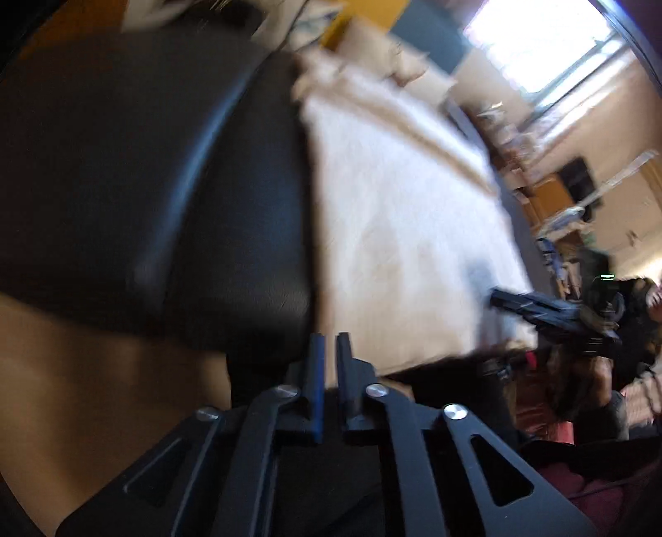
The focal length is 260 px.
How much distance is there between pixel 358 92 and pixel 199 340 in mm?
351

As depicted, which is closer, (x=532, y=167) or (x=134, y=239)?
(x=134, y=239)

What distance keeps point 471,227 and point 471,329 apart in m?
0.138

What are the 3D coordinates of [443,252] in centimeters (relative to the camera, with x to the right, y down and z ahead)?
(10.7, -2.1, 22.1)

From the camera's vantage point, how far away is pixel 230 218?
16.3 centimetres

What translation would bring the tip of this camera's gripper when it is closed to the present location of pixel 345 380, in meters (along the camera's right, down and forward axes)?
(0.007, 0.003, -0.045)

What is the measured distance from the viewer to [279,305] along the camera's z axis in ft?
0.485

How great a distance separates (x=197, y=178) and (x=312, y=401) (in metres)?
0.189

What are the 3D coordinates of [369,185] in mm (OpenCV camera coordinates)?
(37, -79, 214)

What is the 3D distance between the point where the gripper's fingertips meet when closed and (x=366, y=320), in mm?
39

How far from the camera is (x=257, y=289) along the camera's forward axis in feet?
0.483

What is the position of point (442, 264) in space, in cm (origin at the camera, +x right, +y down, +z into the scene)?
(10.3, -0.9, 21.3)

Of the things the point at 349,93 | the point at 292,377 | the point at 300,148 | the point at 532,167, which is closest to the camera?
the point at 292,377

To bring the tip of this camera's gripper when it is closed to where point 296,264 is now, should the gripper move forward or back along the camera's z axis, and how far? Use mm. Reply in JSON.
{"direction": "forward", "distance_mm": 30}

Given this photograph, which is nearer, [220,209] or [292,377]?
[292,377]

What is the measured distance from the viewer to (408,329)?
17.0 cm

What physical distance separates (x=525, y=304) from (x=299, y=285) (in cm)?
19.7

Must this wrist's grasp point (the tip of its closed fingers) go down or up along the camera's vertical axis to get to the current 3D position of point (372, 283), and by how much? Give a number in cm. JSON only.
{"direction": "up", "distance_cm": 2.9}

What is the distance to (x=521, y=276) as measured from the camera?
0.297 metres

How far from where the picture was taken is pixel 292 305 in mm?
150

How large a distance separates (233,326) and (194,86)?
29.4 cm

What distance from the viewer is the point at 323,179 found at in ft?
0.621

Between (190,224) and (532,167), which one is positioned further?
(532,167)

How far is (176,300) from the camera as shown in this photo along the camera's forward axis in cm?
14.4

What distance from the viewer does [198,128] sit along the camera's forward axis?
0.653 ft

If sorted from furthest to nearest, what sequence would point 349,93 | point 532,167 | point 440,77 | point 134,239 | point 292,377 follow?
point 532,167
point 440,77
point 349,93
point 134,239
point 292,377

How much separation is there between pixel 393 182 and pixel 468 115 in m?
1.420
